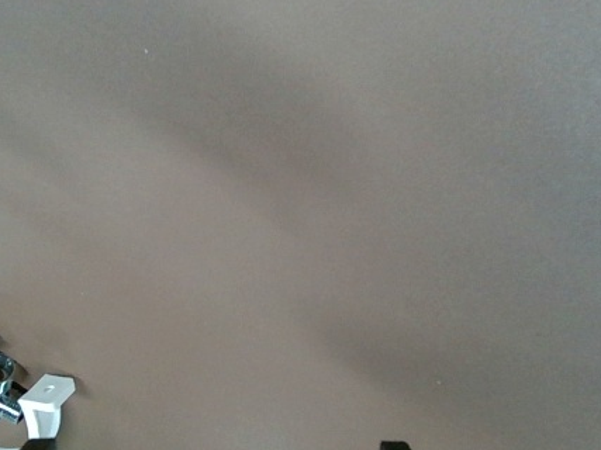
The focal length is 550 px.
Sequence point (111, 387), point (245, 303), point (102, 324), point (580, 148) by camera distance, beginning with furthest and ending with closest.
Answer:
point (111, 387), point (102, 324), point (245, 303), point (580, 148)

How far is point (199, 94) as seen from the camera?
0.761 feet

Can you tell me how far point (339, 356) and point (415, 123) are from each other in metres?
0.12

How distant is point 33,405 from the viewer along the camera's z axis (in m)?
0.31

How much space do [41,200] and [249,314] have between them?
0.403ft

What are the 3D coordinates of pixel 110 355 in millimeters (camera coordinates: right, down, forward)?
(-113, 77, 311)

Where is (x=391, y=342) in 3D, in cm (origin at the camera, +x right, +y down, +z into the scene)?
(4.4, 5.8, 26.7)

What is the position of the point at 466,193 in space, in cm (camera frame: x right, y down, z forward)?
(6.7, -1.2, 22.8)

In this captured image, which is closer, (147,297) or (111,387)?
(147,297)

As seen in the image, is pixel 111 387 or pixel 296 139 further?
pixel 111 387

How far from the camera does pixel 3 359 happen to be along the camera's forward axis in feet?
1.08

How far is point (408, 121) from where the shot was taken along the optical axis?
8.69 inches

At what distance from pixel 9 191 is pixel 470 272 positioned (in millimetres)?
231

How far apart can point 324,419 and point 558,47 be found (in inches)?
8.23

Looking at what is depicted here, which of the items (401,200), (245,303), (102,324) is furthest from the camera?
(102,324)

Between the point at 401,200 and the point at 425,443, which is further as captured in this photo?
the point at 425,443

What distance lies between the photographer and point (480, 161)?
0.22m

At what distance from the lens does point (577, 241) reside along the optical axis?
0.748ft

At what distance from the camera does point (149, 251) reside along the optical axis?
0.893 feet

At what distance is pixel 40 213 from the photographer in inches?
10.86

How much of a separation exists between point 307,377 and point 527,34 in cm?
18.6

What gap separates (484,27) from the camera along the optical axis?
20.2 centimetres

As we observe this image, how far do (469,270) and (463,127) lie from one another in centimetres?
6.3
